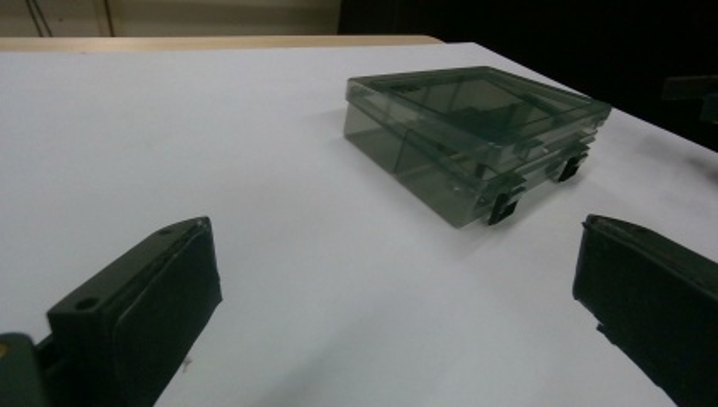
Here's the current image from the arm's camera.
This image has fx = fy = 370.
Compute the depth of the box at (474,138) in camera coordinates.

8.5 in.

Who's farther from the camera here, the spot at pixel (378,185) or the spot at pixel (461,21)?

The spot at pixel (461,21).

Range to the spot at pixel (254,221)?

8.3 in.

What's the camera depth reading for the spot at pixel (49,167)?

8.1 in.

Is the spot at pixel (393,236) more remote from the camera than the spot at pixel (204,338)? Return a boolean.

True

